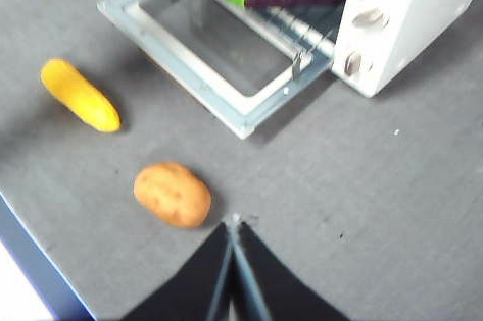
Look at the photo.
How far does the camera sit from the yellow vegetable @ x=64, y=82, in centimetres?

58.5 cm

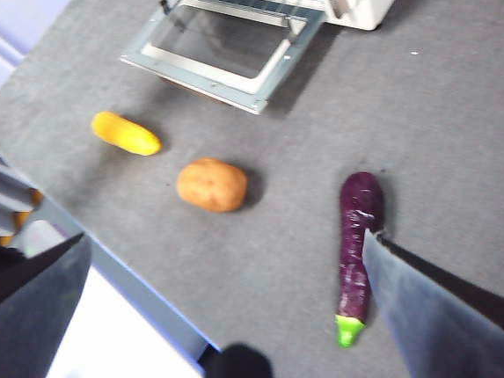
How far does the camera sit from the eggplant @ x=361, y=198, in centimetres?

39.5 cm

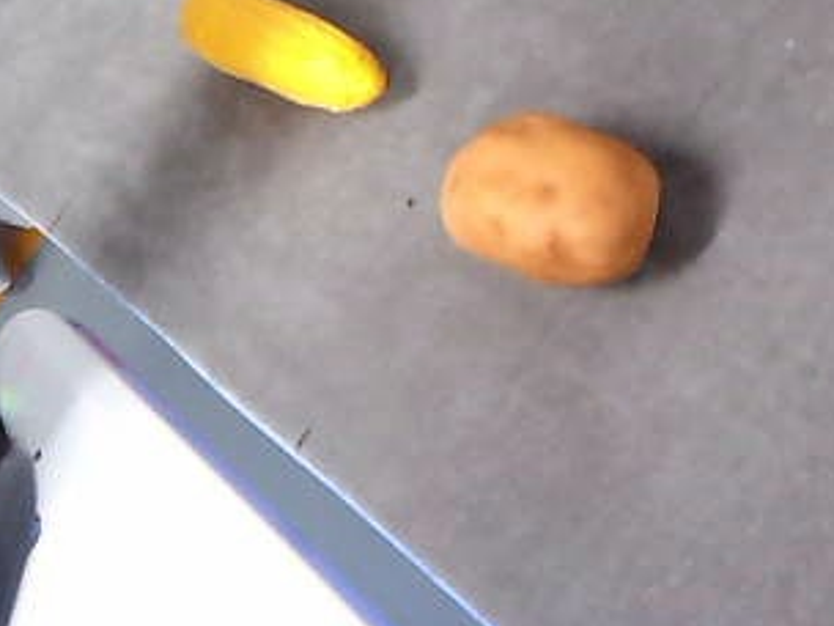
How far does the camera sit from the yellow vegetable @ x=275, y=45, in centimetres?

57.6 cm

